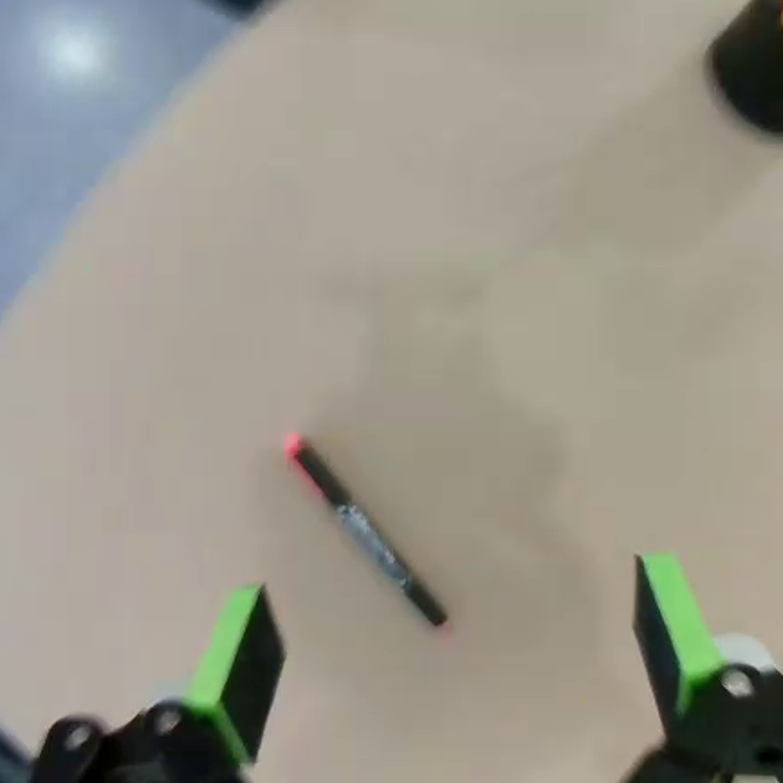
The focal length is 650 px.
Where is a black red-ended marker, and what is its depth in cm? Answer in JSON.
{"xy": [356, 524], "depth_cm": 34.3}
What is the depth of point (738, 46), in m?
0.29
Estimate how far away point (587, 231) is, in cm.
34.3
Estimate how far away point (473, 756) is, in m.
0.36
